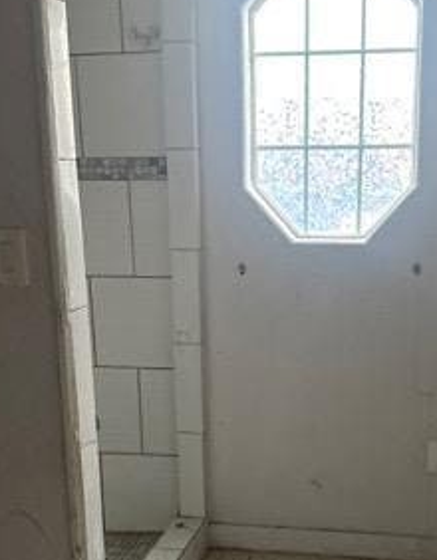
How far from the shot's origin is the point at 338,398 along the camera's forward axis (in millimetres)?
2508

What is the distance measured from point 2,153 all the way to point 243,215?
97 cm

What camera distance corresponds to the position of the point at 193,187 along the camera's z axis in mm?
2533

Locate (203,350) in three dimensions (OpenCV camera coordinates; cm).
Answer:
(-4, 22, 260)

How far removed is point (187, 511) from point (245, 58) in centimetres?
138

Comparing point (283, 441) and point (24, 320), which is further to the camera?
point (283, 441)

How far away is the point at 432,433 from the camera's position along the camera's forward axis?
2450 mm

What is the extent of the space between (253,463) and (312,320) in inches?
19.7

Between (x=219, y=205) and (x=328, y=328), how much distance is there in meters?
0.48

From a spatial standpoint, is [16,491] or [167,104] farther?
[167,104]

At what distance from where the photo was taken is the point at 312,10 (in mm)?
2427

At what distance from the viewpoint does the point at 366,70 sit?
2.41 metres

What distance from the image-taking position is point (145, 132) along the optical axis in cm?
257

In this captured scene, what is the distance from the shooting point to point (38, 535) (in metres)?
1.76

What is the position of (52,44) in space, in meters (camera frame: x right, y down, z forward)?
(-0.30, -0.43, 1.65)

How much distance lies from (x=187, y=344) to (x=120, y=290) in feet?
0.88

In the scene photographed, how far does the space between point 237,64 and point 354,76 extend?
330mm

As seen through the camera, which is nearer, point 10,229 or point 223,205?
point 10,229

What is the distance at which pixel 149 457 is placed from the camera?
8.84 ft

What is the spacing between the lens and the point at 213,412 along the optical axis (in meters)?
2.62

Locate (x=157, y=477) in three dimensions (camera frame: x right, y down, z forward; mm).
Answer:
(-196, 638, 2697)
